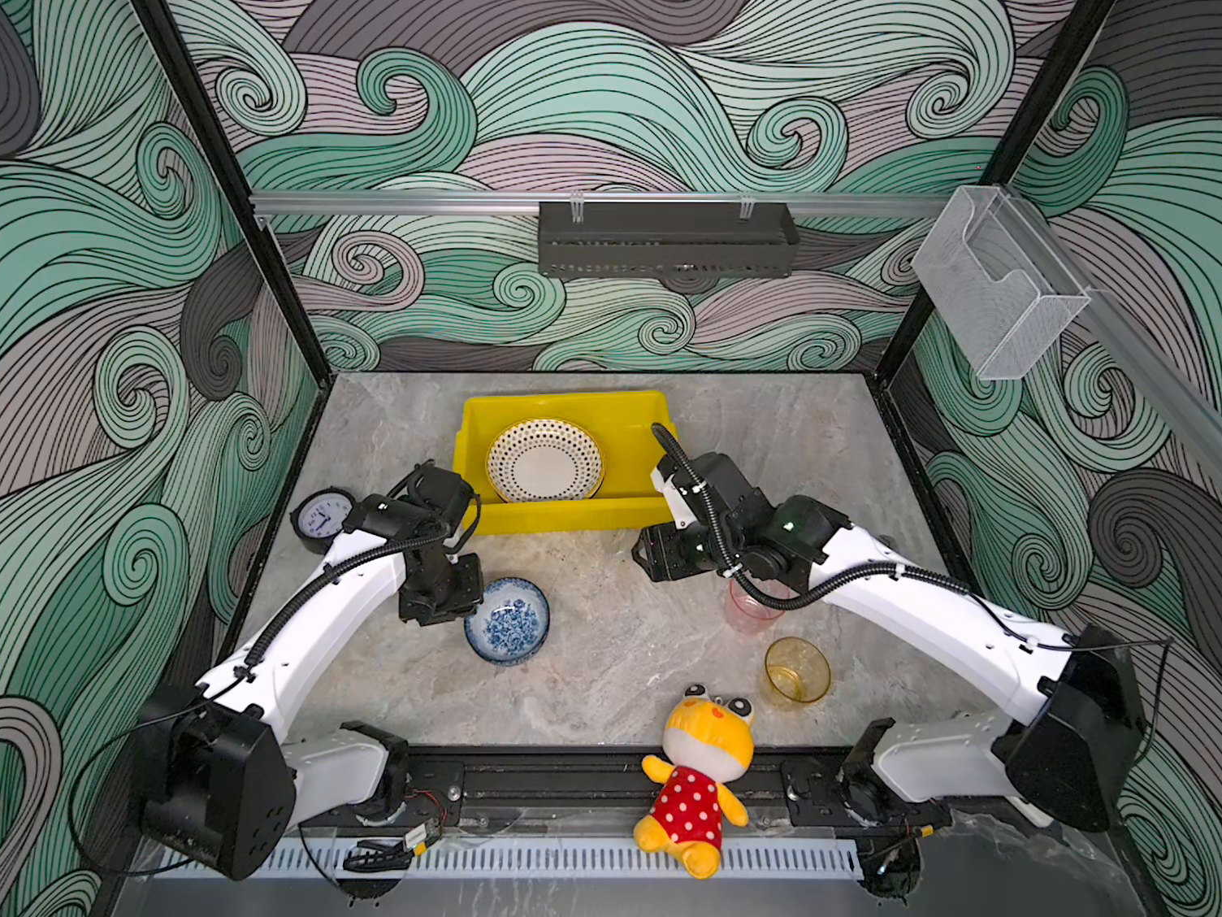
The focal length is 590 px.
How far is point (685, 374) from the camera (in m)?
1.24
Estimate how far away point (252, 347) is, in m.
1.01
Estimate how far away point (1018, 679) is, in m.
0.42
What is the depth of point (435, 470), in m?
0.67
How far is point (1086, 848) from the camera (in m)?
0.70
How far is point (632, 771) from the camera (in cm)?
77.6
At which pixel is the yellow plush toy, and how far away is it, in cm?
(708, 740), 72.2 cm
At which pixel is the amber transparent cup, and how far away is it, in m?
(796, 673), 0.838 m
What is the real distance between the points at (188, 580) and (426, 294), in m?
0.61
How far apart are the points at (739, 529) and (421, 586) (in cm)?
34.9
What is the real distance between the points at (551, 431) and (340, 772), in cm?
63.2
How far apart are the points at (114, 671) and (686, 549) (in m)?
0.71
